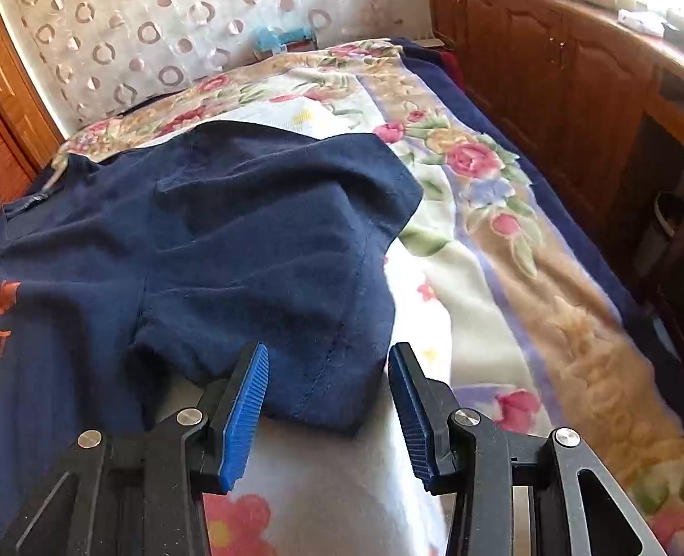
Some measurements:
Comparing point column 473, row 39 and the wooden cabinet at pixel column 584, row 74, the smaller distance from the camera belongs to the wooden cabinet at pixel column 584, row 74.
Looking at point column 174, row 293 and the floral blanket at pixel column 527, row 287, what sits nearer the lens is point column 174, row 293.
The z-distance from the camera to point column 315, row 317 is 11.6 centimetres.
